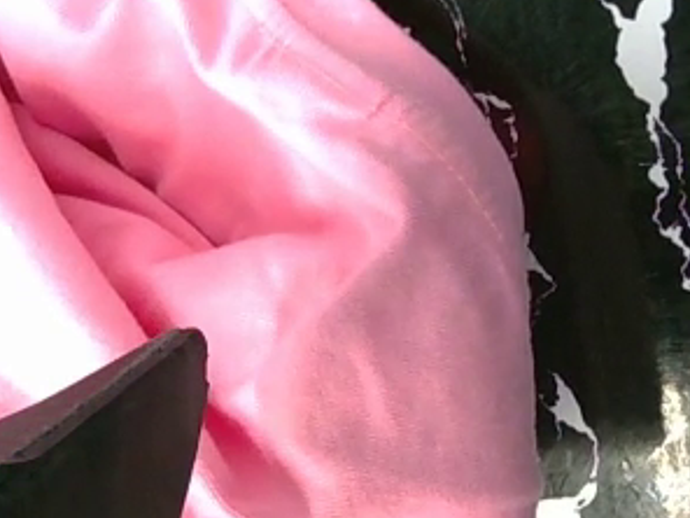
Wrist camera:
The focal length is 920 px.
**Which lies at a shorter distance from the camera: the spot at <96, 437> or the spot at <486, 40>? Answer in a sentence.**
Comparing the spot at <96, 437> and the spot at <486, 40>, the smaller distance from the camera belongs to the spot at <96, 437>.

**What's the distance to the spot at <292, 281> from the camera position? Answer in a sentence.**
The image puts the spot at <292, 281> at a depth of 171 millimeters.

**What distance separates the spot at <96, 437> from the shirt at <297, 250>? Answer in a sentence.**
The shirt at <297, 250> lies at a distance from the spot at <96, 437> of about 69 millimeters.

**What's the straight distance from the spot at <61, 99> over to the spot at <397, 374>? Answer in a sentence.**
Going straight from the spot at <61, 99> to the spot at <397, 374> covers 121 millimeters.

